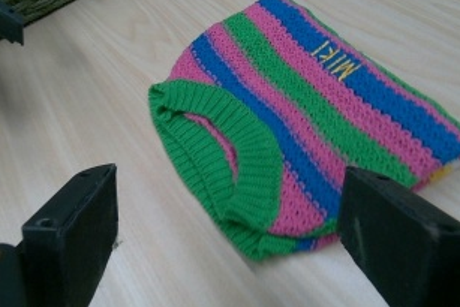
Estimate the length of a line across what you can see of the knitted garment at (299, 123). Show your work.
Physical span ≈ 12.7 cm
Opposite edges: (200, 200), (375, 64)
Apparent span = sqrt((375 - 200)^2 + (200 - 64)^2) = 222 px
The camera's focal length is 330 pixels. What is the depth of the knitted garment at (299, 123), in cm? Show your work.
Depth = focal length * physical span / apparent span = 330 * 12.7 / 222 = 18.9 cm
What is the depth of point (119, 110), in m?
0.244
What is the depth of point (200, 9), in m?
0.288
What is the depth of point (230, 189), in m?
0.184
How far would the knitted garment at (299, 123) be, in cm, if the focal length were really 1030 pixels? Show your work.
Depth = focal length * physical span / apparent span = 1030 * 12.7 / 222 = 58.9 cm
